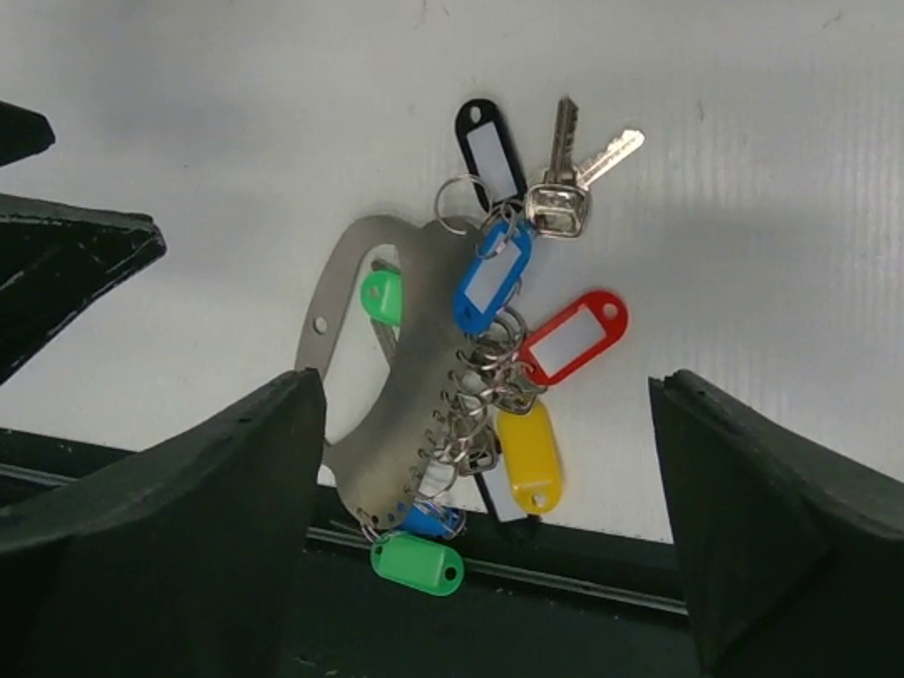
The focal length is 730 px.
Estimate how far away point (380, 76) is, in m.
0.303
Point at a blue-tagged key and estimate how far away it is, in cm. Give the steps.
Location: (504, 253)
Edge pixels: (463, 330), (521, 222)
Size in the image = sqrt((521 - 463)^2 + (330 - 222)^2) = 123 px
True size ≈ 4.8 cm
Distance from the camera = focal length * true size / size in the image = 730 * 4.8 / 123 = 28.5 cm
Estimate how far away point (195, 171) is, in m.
0.347
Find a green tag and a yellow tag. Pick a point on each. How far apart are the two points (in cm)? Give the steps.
Green tag: pixel (410, 559), depth ≈ 33.6 cm
Yellow tag: pixel (529, 442), depth ≈ 29.9 cm
Gap in the image plane ≈ 8.2 cm
Depth gap = 33.6 - 29.9 = 3.7 cm
Total distance = sqrt(gap in the image plane^2 + depth gap^2) = sqrt(8.2^2 + 3.7^2) = 9.0 cm
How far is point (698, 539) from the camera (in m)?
0.116
